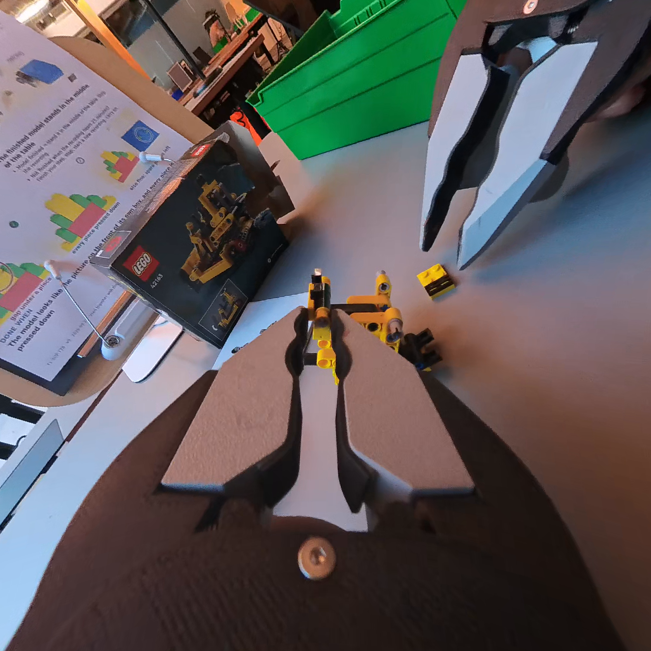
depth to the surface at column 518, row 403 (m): 0.142
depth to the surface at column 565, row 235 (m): 0.178
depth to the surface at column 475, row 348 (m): 0.168
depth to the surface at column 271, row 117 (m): 0.443
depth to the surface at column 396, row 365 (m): 0.097
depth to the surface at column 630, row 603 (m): 0.093
